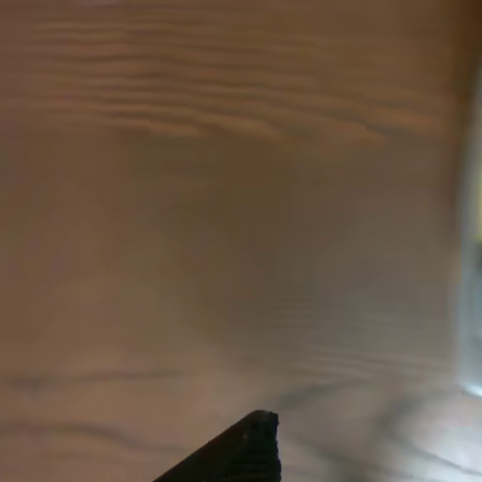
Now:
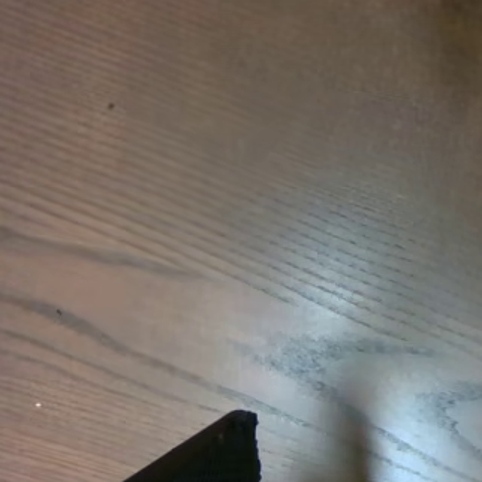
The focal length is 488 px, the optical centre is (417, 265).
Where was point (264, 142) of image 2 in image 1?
[201, 264]
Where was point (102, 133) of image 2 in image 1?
[95, 290]
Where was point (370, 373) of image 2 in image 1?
[326, 413]
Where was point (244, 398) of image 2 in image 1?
hidden
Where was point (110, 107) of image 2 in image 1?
[97, 271]
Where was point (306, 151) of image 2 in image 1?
[229, 262]
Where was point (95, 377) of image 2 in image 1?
[123, 472]
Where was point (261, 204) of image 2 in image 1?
[209, 306]
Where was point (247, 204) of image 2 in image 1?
[200, 309]
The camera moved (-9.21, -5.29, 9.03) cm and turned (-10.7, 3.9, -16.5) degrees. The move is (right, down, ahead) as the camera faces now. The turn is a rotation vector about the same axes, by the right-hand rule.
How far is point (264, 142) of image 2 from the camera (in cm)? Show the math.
Match in image 1: (201, 264)
Lens distortion: small
Without the rotation = (201, 264) rotated by (10.7, -3.9, 16.5) degrees = (176, 100)
Disparity in x = 176 − 264 = -88 px
Pixels from centre = 176 − 417 = -241 px
Depth = (focal length × move right − pixels from centre × move ahead) / disparity = (488 × (-9.21) − (-241) × 9.03) / (-88) = (-4494.48 − (-2176.23)) / (-88) = -2318.25 / (-88) = 26.3 cm
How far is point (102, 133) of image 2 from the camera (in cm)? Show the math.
Match in image 1: (95, 290)
Lens distortion: small
Without the rotation = (95, 290) rotated by (10.7, -3.9, 16.5) degrees = (56, 93)
Disparity in x = 56 − 102 = -46 px
Pixels from centre = 56 − 417 = -361 px
Depth = (focal length × move right − pixels from centre × move ahead) / disparity = (488 × (-9.21) − (-361) × 9.03) / (-46) = (-4494.48 − (-3259.83)) / (-46) = -1234.65 / (-46) = 26.8 cm
